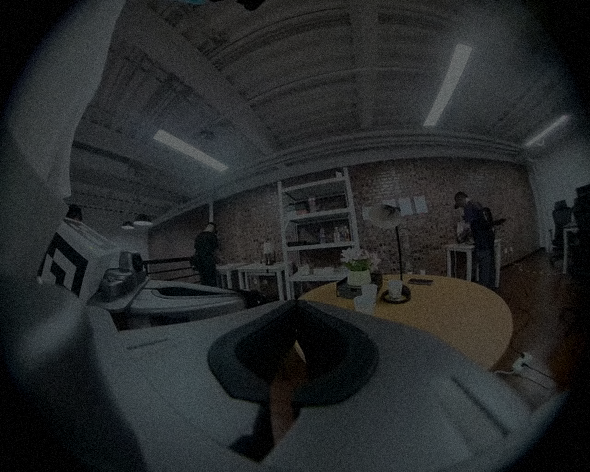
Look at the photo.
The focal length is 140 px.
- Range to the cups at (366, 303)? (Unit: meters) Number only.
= 0.44
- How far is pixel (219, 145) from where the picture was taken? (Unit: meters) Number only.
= 2.12
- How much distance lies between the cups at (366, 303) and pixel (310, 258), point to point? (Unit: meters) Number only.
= 1.96
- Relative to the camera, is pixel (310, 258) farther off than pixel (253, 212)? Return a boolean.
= False
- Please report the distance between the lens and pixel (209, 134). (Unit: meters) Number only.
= 1.31
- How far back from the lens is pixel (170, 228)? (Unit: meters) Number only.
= 4.09
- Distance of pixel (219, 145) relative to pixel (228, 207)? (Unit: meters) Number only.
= 1.41
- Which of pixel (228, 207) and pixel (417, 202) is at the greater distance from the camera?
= pixel (228, 207)
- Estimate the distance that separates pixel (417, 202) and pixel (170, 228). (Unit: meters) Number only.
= 7.01
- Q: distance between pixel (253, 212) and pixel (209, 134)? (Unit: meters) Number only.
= 1.70
